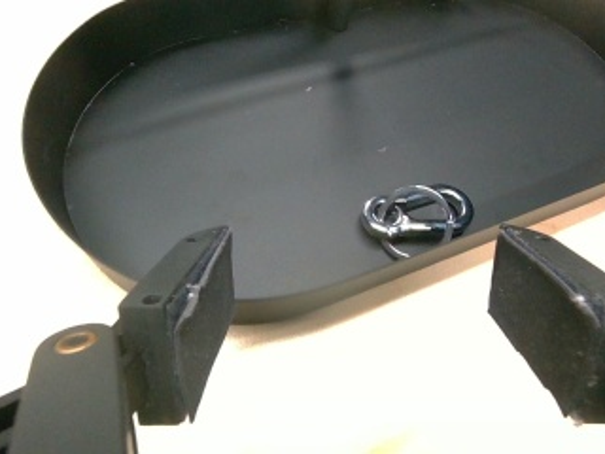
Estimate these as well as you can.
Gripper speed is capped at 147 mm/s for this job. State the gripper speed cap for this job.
147 mm/s
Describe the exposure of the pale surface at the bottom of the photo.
Very bright and overexposed.
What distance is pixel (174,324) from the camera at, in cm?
6.7 cm
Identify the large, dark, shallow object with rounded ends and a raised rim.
It is a black tray.
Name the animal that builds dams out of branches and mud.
The beaver.
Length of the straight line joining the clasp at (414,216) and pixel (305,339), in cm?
6.7 cm
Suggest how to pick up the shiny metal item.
Pinch its body gently and lift straight up.
